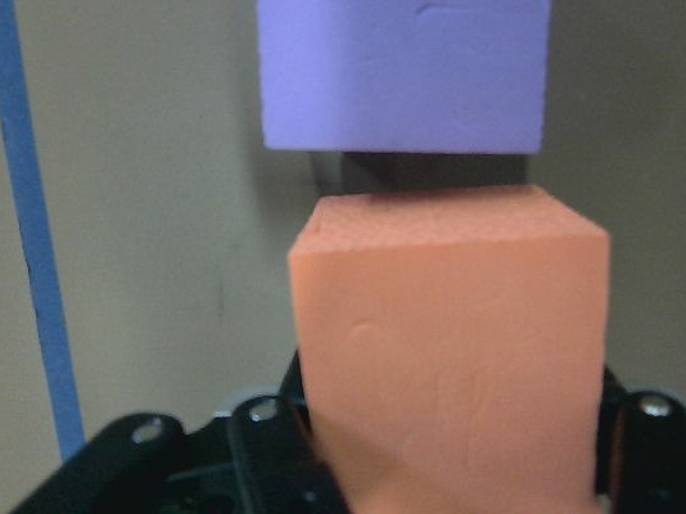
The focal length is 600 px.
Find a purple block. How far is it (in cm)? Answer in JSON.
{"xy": [401, 26], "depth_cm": 12.2}
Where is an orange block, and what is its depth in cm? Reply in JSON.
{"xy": [451, 336], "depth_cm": 11.4}
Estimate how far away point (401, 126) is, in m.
0.127
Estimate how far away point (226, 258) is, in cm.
19.9
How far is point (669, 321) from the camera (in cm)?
20.6
